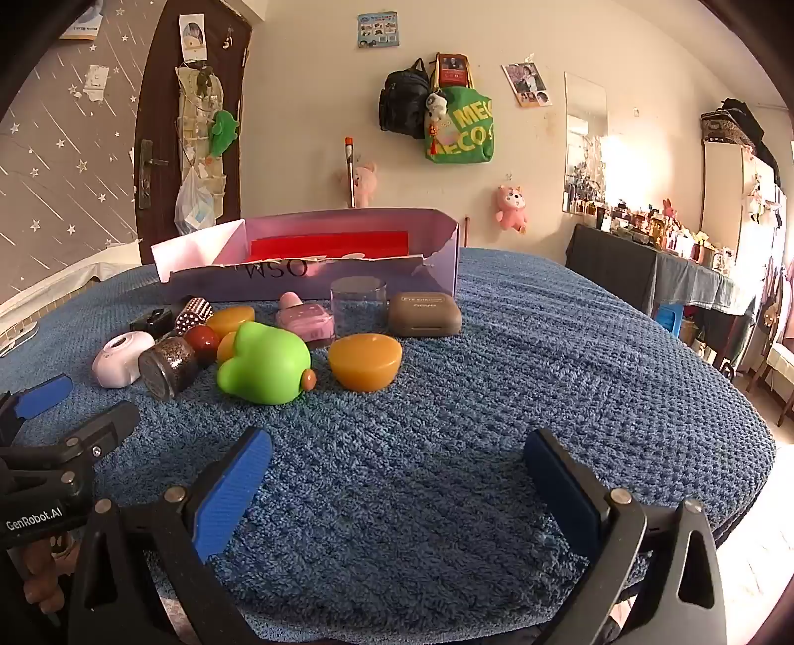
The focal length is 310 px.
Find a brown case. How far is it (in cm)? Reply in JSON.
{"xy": [417, 314], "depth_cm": 19.5}
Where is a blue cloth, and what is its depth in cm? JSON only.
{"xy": [395, 518], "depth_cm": 8.6}
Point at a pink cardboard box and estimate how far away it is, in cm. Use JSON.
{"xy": [199, 274], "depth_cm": 24.0}
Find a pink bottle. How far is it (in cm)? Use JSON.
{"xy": [307, 321], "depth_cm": 18.1}
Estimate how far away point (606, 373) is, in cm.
15.7
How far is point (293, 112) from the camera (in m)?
1.151
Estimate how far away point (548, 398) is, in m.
0.138
